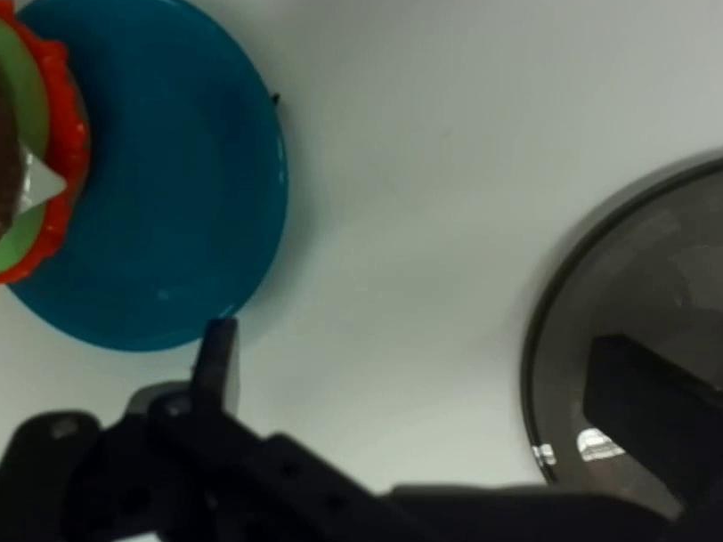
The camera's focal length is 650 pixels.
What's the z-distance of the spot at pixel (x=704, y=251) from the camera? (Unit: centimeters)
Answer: I'd say 16.4cm.
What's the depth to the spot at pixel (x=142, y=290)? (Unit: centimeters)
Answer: The camera is 18.2cm from the spot at pixel (x=142, y=290).
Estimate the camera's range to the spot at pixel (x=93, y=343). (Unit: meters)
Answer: 0.185m from the camera.
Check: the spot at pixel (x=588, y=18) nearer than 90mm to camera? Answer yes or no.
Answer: No.
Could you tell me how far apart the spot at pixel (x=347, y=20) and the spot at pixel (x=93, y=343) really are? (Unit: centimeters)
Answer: They're about 11.5cm apart.
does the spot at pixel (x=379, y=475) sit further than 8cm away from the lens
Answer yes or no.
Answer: Yes.
